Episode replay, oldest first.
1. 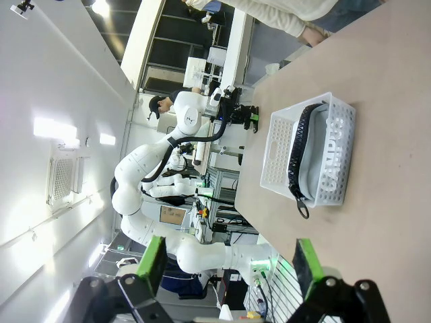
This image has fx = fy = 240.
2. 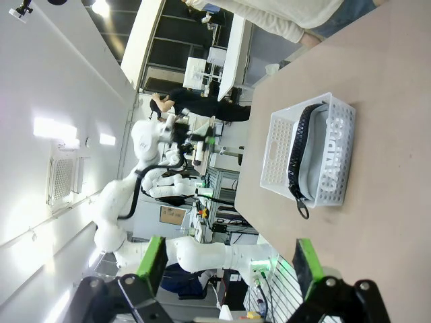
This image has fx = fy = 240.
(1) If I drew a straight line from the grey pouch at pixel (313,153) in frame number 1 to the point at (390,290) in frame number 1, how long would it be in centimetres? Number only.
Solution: 29
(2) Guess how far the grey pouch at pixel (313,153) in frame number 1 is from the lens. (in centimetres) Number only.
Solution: 44
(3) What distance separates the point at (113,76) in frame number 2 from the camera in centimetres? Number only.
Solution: 365
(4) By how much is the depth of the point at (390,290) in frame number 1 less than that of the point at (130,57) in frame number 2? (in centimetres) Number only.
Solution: 487
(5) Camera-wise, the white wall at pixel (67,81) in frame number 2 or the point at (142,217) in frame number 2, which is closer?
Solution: white wall at pixel (67,81) in frame number 2
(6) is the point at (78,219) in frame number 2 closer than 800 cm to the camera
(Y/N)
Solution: Y
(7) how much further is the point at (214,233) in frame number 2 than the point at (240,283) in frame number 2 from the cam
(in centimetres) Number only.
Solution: 41
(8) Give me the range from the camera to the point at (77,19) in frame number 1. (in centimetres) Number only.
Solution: 193
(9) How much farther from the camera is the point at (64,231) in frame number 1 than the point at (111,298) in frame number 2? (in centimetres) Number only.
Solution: 266
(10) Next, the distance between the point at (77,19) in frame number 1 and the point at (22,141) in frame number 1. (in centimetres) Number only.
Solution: 137
